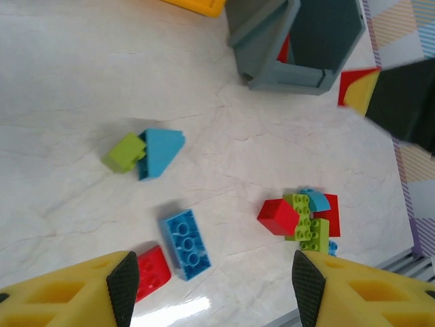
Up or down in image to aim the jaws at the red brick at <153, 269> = Down
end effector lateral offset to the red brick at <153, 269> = Left by 0.056 m
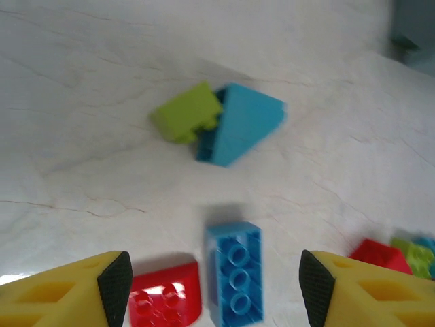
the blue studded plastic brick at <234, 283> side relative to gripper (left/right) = Right
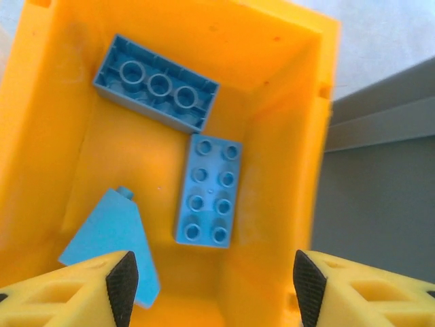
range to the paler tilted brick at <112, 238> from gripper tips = 0.061 m
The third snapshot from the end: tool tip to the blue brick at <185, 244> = 0.189 m
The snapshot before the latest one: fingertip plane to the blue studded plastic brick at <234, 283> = 0.051 m
